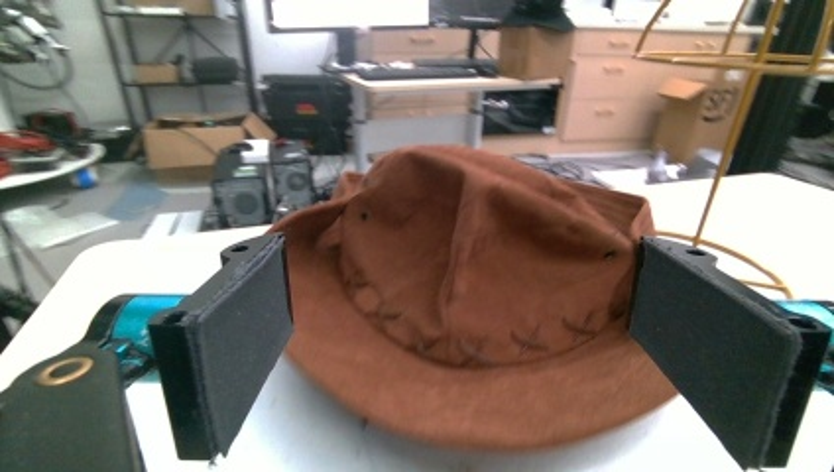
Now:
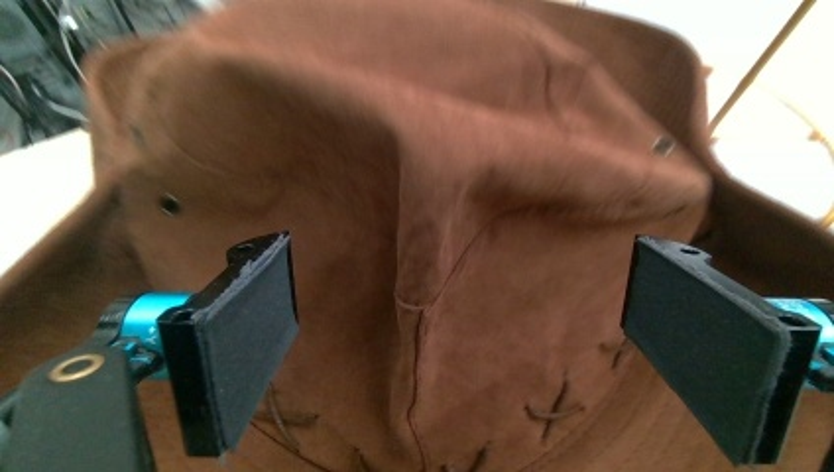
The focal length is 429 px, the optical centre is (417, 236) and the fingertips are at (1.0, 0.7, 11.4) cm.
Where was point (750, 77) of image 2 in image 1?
[697, 237]
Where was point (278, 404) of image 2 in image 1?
[383, 308]
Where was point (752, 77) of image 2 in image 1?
[698, 237]
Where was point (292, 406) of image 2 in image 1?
[390, 308]
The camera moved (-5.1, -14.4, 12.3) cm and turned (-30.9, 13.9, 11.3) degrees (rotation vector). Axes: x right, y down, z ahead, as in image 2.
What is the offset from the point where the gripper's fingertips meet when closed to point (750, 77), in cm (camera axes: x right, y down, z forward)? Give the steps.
Same point in image 1: (697, 237)
Lens distortion: small
With the camera's turn undone = (697, 237) rotated by (30.9, -13.9, -11.3) degrees = (573, -55)
Disparity in x = 573 - 750 = -177 px
Pixels from centre = 573 - 417 = 156 px
Depth = (focal length * move right - pixels from centre * move ahead) / disparity = (429 * (-5.1) - 156 * 12.3) / (-177) = (-2187.9 - 1918.8) / (-177) = -4106.7 / (-177) = 23.2 cm
Right of the camera: about 18.2 cm
Down from the camera: about -8.7 cm
From the fingertips = (right, down, depth) - fingertips = (18.2, -8.7, 23.2) - (1.0, 0.7, 11.4) = (17.2, -9.4, 11.8) cm
Between the fingers? no
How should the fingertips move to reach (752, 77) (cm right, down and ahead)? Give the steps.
Same point in image 1: (698, 237)
Lens distortion: small
With the camera's turn undone = (698, 237) rotated by (30.9, -13.9, -11.3) degrees = (574, -55)
Disparity in x = 574 - 752 = -178 px
Pixels from centre = 574 - 417 = 157 px
Depth = (focal length * move right - pixels from centre * move ahead) / disparity = (429 * (-5.1) - 157 * 12.3) / (-178) = (-2187.9 - 1931.1) / (-178) = -4119 / (-178) = 23.1 cm
Right of the camera: about 18.3 cm
Down from the camera: about -8.7 cm
From the fingertips = (right, down, depth) - fingertips = (18.3, -8.7, 23.1) - (1.0, 0.7, 11.4) = (17.3, -9.4, 11.7) cm
Between the fingers? no
